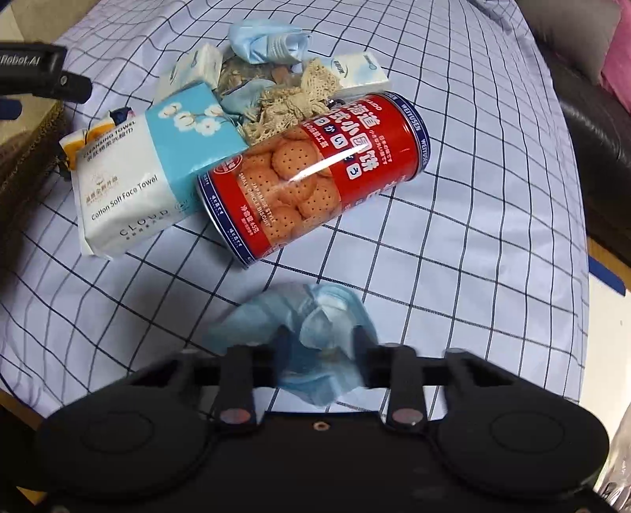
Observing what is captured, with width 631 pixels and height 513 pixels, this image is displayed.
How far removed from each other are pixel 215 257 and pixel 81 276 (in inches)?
4.93

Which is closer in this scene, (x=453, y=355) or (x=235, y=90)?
(x=453, y=355)

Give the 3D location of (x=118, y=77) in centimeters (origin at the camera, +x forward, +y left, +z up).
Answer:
(22.7, 23.5, 21.1)

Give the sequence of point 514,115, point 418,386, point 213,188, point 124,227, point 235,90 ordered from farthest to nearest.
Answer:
point 514,115 → point 235,90 → point 124,227 → point 213,188 → point 418,386

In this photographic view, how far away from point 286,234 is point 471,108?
0.822 ft

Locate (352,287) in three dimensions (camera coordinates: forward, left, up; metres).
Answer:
(0.203, -0.020, -0.018)

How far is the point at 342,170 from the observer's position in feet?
0.560

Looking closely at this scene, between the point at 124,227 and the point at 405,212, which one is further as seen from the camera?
the point at 405,212

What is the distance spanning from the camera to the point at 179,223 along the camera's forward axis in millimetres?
218

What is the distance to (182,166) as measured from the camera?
18.1 cm

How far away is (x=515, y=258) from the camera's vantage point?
0.215m

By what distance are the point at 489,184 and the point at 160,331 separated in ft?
0.982

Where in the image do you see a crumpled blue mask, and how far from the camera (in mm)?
[268,41], 206 mm

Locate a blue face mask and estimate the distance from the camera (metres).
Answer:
(315,327), 0.132 metres

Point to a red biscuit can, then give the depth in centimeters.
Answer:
(315, 173), 16.6 centimeters

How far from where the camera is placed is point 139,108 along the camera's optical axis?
244 mm

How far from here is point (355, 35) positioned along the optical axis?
0.281 meters

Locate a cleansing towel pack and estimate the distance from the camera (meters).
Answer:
(133, 173), 0.171 meters

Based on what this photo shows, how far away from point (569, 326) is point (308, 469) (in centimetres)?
27.7

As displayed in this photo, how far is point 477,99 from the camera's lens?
0.268 metres

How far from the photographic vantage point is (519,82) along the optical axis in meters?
0.312
